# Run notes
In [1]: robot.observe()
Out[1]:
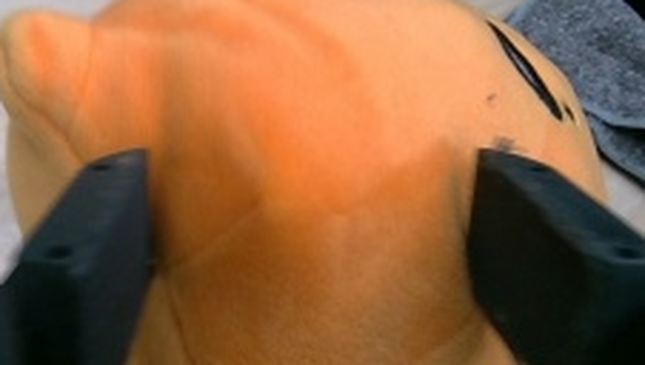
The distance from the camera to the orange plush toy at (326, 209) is 9.1 cm.
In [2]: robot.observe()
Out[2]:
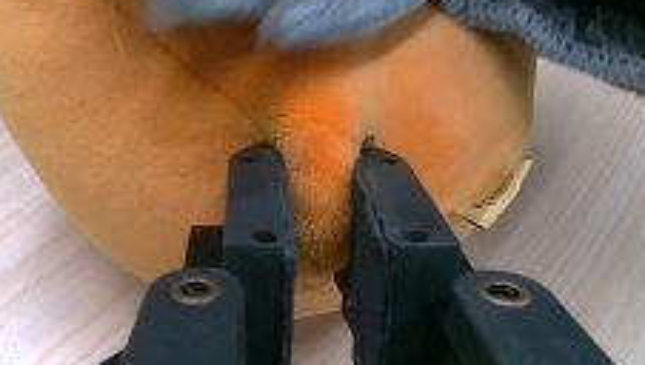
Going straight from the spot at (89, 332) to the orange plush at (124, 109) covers 7.1 cm.
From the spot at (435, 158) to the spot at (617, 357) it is 10.0 cm.
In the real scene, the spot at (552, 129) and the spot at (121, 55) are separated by 17.8 cm, point to point.
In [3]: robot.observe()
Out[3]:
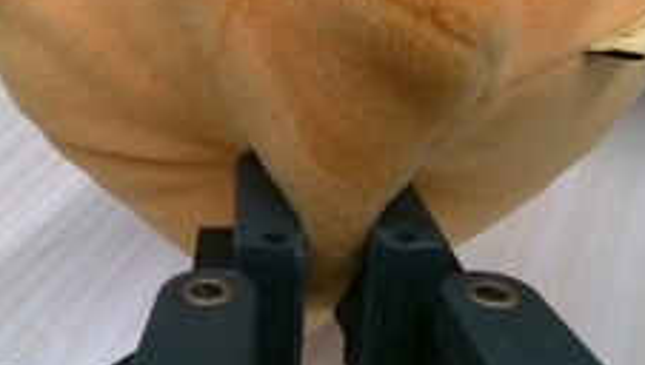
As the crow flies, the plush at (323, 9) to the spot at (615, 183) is 22.7 cm.
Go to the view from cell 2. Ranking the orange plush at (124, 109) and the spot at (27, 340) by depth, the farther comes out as the spot at (27, 340).
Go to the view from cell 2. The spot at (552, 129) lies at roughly 24.3 cm from the camera.
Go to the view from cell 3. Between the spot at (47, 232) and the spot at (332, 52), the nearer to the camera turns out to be the spot at (332, 52).
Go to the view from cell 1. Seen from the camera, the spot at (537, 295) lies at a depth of 8.2 cm.
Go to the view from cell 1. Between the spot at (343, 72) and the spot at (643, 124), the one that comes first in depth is the spot at (343, 72).
